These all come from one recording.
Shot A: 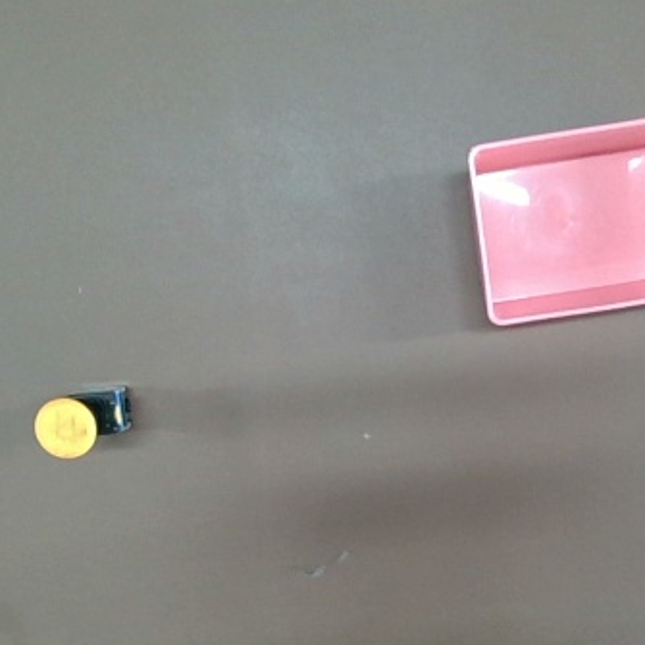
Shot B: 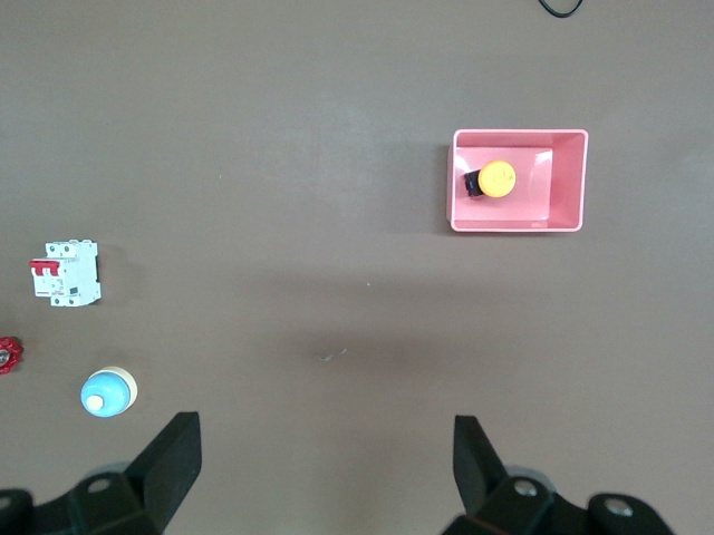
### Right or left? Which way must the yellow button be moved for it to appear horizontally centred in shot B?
left

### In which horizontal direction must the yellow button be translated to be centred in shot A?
right

